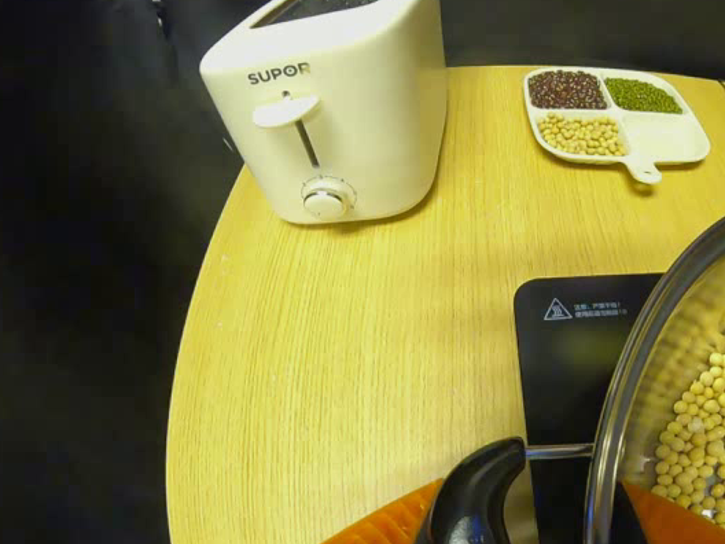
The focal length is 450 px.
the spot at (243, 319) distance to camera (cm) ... 32
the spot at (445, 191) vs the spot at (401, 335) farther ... spot at (445, 191)
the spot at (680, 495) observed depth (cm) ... 13
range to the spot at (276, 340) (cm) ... 30
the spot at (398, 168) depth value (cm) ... 28
